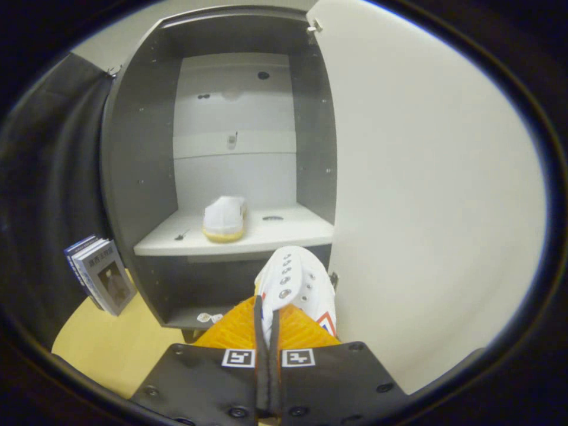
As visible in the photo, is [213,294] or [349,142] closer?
[349,142]

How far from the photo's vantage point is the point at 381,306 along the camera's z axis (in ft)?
0.616

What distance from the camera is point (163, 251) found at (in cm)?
23.7

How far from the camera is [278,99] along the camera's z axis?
1.556ft

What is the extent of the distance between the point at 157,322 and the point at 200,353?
1.738ft

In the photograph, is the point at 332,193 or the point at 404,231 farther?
the point at 332,193

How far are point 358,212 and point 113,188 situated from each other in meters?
0.332

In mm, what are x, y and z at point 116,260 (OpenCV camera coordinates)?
(-503, 160, 404)

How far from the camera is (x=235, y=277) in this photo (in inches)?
17.85

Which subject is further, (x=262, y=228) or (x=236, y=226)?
(x=262, y=228)

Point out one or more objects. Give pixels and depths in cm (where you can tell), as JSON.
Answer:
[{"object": "shoe cabinet", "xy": [139, 166], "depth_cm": 26.0}, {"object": "light shelf", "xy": [293, 234], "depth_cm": 30.4}, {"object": "white shoe", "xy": [299, 284]}, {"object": "yellow floor", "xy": [120, 349]}, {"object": "cabinet door", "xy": [429, 195], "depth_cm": 13.3}]

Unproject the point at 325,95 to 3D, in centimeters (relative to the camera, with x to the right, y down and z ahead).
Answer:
(7.9, -24.5, 28.5)

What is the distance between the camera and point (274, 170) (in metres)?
0.529

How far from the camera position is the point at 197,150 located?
1.519 ft

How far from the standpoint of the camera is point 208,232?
25.2 cm

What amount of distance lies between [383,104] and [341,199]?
0.167 m

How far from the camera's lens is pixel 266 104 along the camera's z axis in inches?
18.57

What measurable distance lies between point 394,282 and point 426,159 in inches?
5.76
